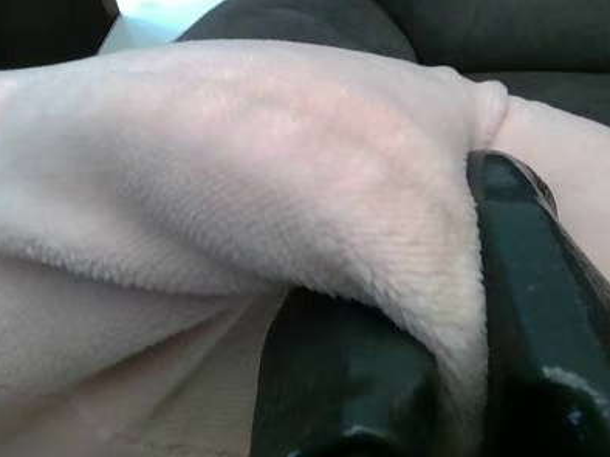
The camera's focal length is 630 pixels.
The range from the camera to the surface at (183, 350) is 3.3 in.
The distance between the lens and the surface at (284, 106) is 2.5 in.
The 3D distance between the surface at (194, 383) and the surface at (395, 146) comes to 1.8 in.
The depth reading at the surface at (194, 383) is 3.5 in.
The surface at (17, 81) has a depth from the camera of 3.9 in.
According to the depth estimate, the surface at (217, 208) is 2.4 in from the camera.
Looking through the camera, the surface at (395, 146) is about 2.5 in away.
